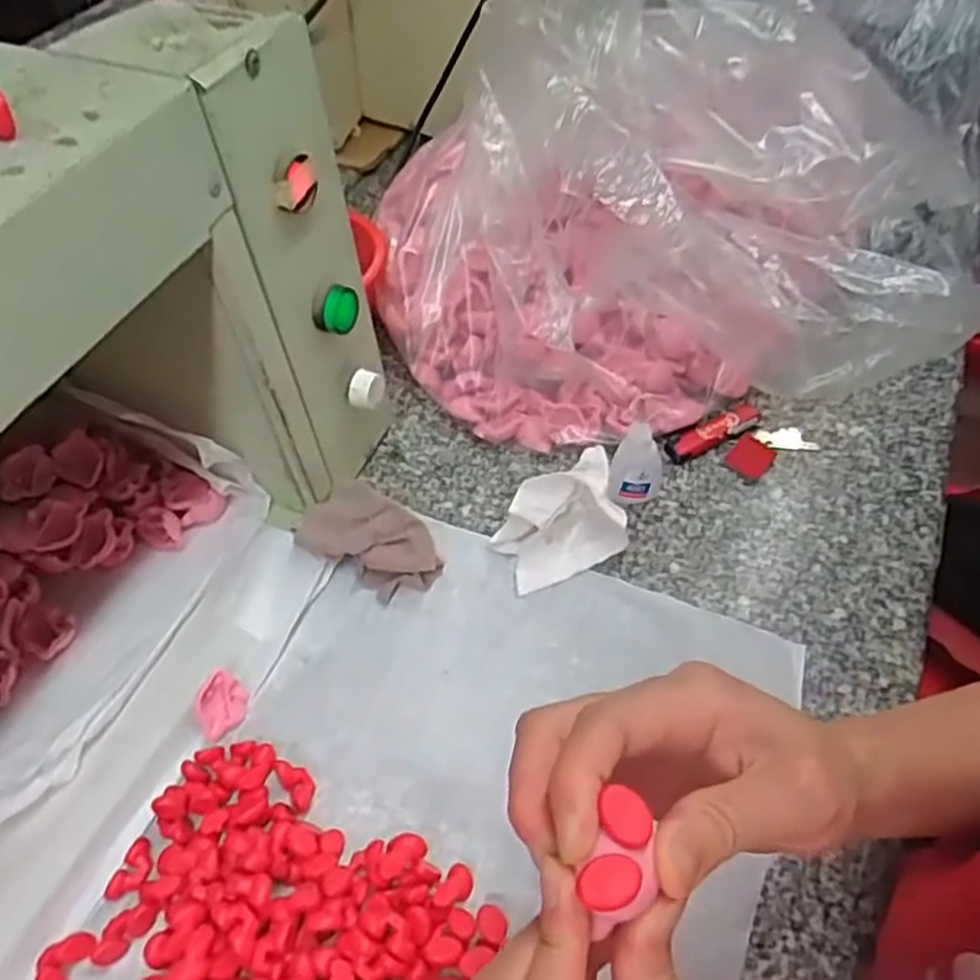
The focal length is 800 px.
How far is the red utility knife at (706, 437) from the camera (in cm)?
58.4
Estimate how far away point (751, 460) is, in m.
0.568
